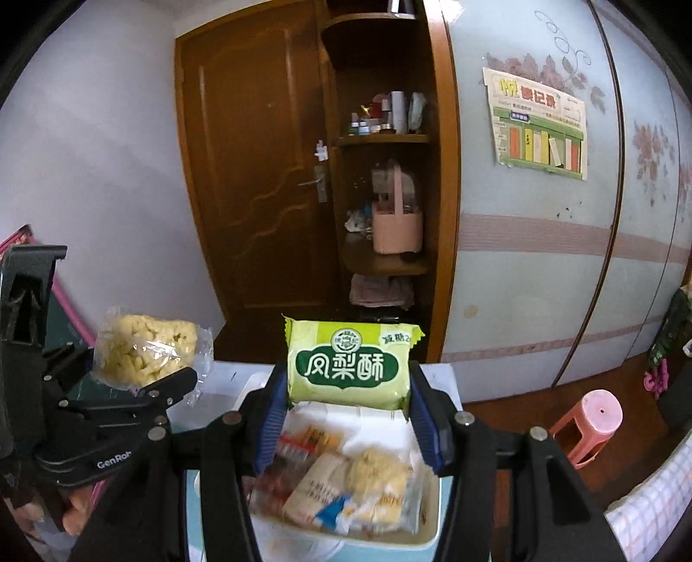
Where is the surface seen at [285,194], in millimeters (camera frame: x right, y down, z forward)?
(-316, -534, 1274)

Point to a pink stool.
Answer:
[591, 422]

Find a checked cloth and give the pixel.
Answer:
(649, 519)

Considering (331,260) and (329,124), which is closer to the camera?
(329,124)

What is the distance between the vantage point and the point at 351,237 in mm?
1114

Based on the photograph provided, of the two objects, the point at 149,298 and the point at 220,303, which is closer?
the point at 149,298

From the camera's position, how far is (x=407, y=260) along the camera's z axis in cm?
87.3

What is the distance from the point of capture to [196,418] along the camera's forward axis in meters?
0.430

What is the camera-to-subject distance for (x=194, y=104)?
98.8cm

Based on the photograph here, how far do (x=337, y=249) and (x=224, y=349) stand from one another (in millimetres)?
948

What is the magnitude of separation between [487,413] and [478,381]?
7.83 inches

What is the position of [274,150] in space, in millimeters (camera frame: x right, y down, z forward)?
(-364, -741, 1154)

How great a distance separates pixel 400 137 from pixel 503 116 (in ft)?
1.011

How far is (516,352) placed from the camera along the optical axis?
93.1cm

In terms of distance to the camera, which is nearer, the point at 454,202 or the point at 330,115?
the point at 454,202

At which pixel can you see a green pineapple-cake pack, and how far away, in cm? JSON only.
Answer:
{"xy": [348, 365], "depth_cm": 10.2}

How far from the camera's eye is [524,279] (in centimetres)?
75.4

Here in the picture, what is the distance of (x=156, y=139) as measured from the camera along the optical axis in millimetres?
901

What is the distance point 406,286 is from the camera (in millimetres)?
1163

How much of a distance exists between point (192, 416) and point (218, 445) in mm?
508
